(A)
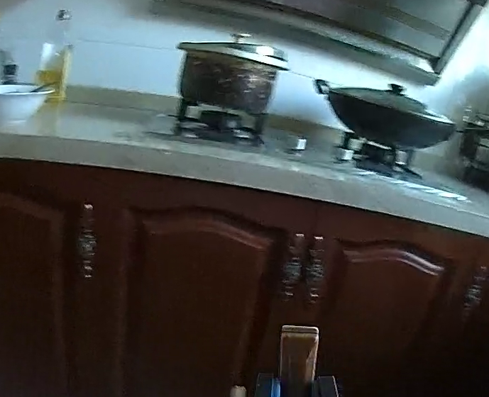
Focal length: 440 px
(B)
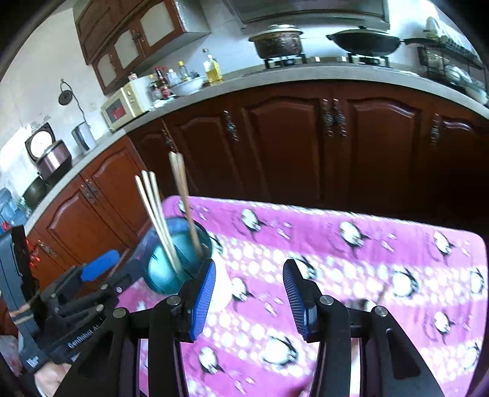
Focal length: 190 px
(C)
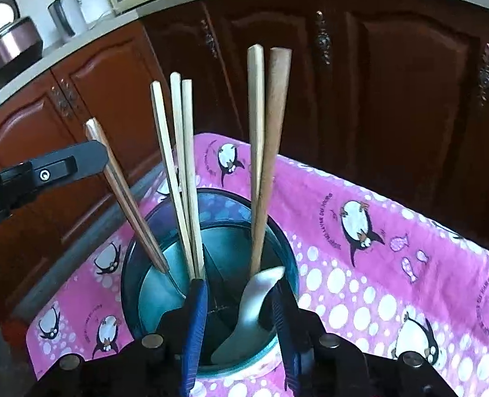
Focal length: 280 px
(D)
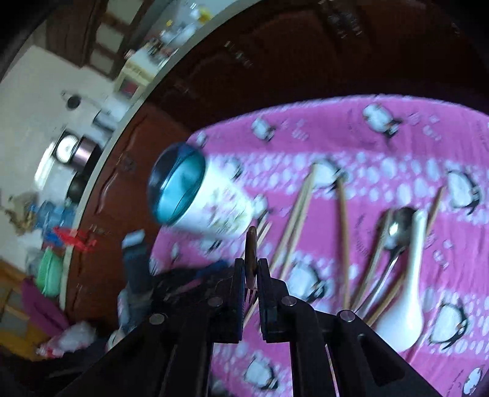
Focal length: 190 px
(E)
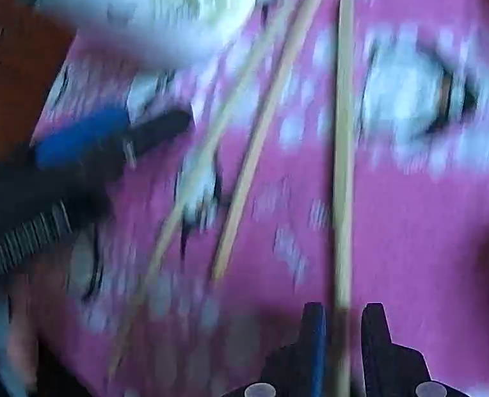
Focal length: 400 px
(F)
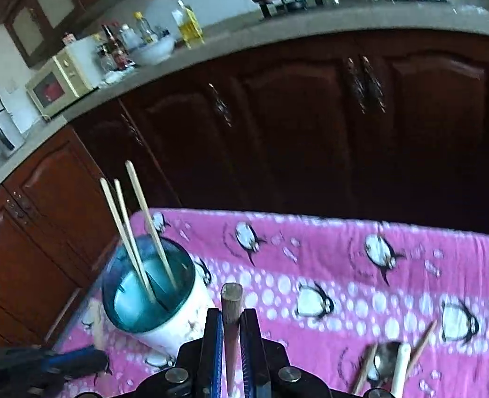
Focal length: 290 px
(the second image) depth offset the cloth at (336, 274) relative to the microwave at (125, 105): -71.9cm
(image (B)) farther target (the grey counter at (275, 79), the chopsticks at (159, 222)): the grey counter
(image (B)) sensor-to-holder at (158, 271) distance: 27.4cm
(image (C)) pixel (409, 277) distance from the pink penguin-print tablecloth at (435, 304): 4.0cm
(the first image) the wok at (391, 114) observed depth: 95.6cm
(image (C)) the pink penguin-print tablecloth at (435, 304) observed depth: 20.6cm
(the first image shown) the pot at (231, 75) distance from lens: 89.2cm
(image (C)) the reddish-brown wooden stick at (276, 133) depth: 12.8cm
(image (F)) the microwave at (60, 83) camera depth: 120.0cm
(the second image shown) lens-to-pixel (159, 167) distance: 113.0cm
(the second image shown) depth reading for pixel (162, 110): 76.3cm
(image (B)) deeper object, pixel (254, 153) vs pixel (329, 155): pixel (254, 153)
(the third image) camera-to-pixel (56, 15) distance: 78.3cm
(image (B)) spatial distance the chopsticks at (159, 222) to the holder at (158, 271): 8.0cm
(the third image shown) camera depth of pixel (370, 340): 21.6cm
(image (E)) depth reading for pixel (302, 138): 17.5cm
